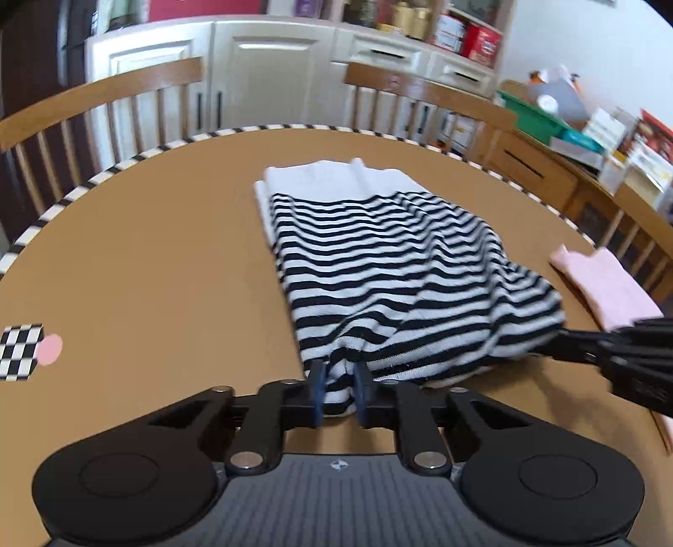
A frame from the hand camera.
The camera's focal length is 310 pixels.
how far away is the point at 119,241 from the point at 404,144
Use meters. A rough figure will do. 0.50
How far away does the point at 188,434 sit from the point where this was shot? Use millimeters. 65
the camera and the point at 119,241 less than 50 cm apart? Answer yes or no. yes
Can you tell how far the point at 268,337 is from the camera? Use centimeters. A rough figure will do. 19
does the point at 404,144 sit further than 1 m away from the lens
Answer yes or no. no
